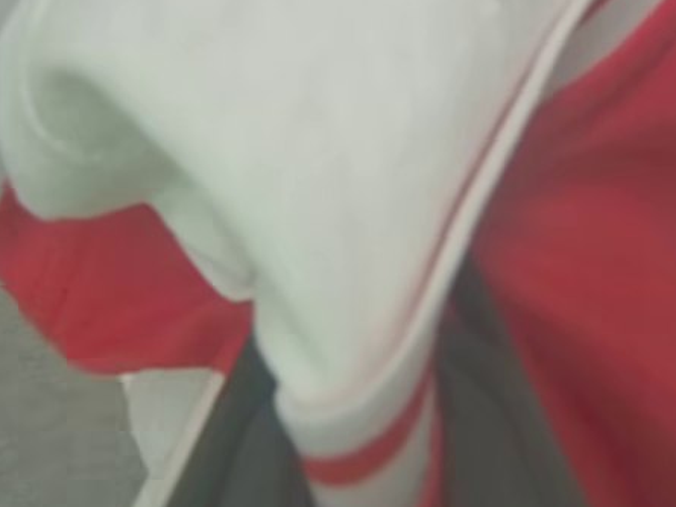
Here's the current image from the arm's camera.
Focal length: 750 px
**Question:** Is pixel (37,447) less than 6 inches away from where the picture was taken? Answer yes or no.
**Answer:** no

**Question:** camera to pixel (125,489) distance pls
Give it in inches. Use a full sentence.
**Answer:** From where the picture was taken, pixel (125,489) is about 9.8 inches away.

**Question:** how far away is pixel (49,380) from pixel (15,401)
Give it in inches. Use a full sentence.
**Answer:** Taking depth into account, pixel (15,401) and pixel (49,380) are 0.5 inches apart.

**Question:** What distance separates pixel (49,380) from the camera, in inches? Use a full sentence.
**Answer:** Pixel (49,380) sits 11.1 inches from the camera.

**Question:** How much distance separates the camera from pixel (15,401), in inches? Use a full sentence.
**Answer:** Along the camera's viewing axis, pixel (15,401) is 10.9 inches out.

